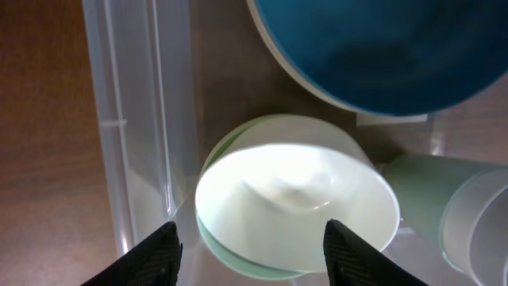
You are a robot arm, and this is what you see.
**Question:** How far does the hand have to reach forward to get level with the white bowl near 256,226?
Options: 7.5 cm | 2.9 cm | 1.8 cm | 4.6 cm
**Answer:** 7.5 cm

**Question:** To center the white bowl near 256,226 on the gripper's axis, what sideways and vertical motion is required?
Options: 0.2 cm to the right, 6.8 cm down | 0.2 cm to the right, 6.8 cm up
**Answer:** 0.2 cm to the right, 6.8 cm down

